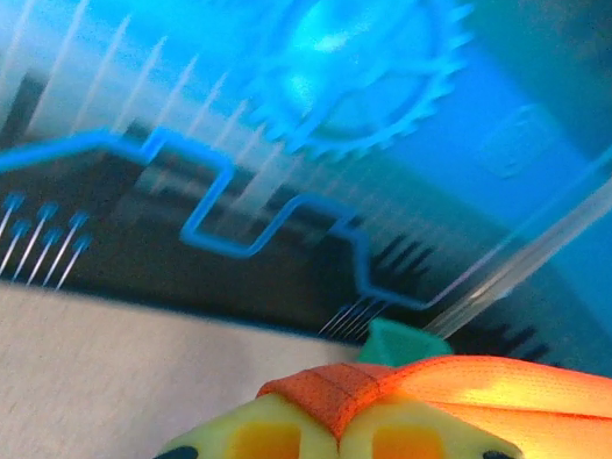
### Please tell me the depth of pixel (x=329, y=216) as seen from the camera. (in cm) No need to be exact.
73 cm

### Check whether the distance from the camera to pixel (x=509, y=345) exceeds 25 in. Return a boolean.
true

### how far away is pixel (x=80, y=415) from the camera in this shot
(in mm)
556 mm

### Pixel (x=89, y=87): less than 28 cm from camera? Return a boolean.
false

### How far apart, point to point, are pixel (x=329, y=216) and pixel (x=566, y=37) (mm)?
420 mm

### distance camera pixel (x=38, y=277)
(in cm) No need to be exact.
65 cm

